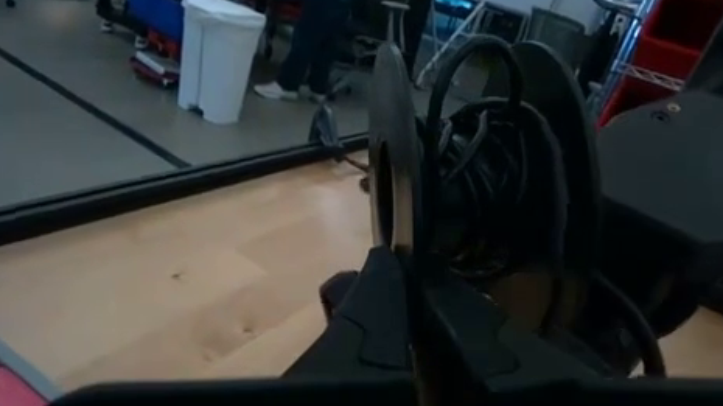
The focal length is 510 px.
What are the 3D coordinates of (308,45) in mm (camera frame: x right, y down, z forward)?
(-351, -1045, 3325)

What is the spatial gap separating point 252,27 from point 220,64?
0.27m

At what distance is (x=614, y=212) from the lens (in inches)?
6.82

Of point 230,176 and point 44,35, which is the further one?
point 44,35

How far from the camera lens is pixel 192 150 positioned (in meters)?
2.44

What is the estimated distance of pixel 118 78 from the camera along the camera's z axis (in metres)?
3.06

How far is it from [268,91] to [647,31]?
2.41m

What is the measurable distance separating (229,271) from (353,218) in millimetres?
162

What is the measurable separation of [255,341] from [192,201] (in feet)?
0.60

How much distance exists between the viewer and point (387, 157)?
128 mm

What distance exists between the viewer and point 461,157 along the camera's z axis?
0.12 meters

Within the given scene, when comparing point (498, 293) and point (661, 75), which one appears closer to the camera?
point (498, 293)

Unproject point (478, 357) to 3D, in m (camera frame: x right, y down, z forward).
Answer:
(0.015, 0.020, 0.065)

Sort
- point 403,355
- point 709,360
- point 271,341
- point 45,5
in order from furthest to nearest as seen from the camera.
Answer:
point 45,5 > point 709,360 > point 271,341 > point 403,355

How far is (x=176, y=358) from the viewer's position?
11.81 inches

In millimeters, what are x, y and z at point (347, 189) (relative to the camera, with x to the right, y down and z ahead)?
(-16, -16, 575)

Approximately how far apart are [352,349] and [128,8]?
149.08 inches

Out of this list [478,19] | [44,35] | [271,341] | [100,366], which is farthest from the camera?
[478,19]

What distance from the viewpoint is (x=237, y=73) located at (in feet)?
9.07

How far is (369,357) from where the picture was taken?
0.209ft

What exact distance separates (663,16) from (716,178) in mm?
1899

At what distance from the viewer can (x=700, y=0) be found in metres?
1.62

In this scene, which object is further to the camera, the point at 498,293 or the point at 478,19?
the point at 478,19
